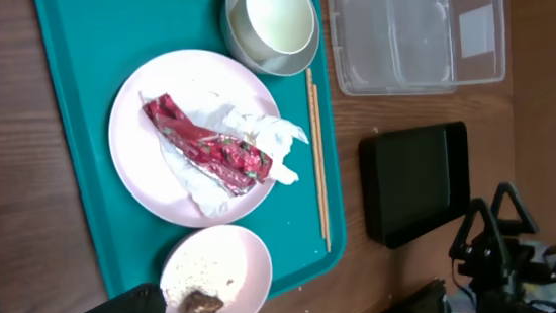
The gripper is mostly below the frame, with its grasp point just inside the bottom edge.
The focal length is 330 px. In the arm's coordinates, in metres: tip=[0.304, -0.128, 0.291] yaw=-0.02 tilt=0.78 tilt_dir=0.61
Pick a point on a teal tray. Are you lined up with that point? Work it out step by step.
Teal tray: at (104, 35)
Spot straight below the gripper: (135, 209)
Error right in the image ≈ -0.025 m
Error up in the image ≈ 0.164 m
Image right, in the arm's axes = (cos(yaw), sin(yaw)) = (cos(-0.02), sin(-0.02)) = (1.000, -0.020)
Image up, in the arm's axes = (-sin(yaw), cos(yaw)) = (0.020, 1.000)
Move = error right × image right + error up × image up = -0.025 × (1.000, -0.020) + 0.164 × (0.020, 1.000) = (-0.022, 0.165) m
Target = tip + move = (0.304, -0.128) + (-0.022, 0.165) = (0.282, 0.037) m
Distance to move = √((-0.022)² + 0.165²) = 0.166 m
Lined up (within 0.02 m)? 0.166 ≥ 0.02, so no
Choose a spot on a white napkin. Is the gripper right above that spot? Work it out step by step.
White napkin: at (268, 132)
Spot straight below the gripper: (135, 209)
Error right in the image ≈ 0.123 m
Error up in the image ≈ 0.082 m
Image right, in the arm's axes = (cos(yaw), sin(yaw)) = (cos(-0.02), sin(-0.02)) = (1.000, -0.020)
Image up, in the arm's axes = (-sin(yaw), cos(yaw)) = (0.020, 1.000)
Move = error right × image right + error up × image up = 0.123 × (1.000, -0.020) + 0.082 × (0.020, 1.000) = (0.125, 0.080) m
Target = tip + move = (0.304, -0.128) + (0.125, 0.080) = (0.429, -0.048) m
Distance to move = √(0.125² + 0.080²) = 0.148 m
Lined up (within 0.02 m)? 0.148 ≥ 0.02, so no
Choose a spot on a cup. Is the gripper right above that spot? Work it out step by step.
Cup: at (273, 23)
Spot straight below the gripper: (135, 209)
Error right in the image ≈ 0.106 m
Error up in the image ≈ 0.183 m
Image right, in the arm's axes = (cos(yaw), sin(yaw)) = (cos(-0.02), sin(-0.02)) = (1.000, -0.020)
Image up, in the arm's axes = (-sin(yaw), cos(yaw)) = (0.020, 1.000)
Move = error right × image right + error up × image up = 0.106 × (1.000, -0.020) + 0.183 × (0.020, 1.000) = (0.110, 0.181) m
Target = tip + move = (0.304, -0.128) + (0.110, 0.181) = (0.414, 0.053) m
Distance to move = √(0.110² + 0.181²) = 0.212 m
Lined up (within 0.02 m)? 0.212 ≥ 0.02, so no
